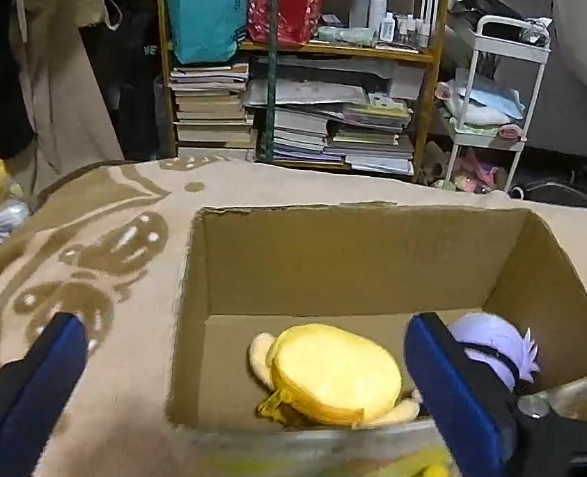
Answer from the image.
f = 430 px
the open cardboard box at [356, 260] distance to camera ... 30cm
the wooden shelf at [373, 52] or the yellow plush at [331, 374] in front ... The yellow plush
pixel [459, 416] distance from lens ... 8cm
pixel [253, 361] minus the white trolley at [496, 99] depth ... -65cm
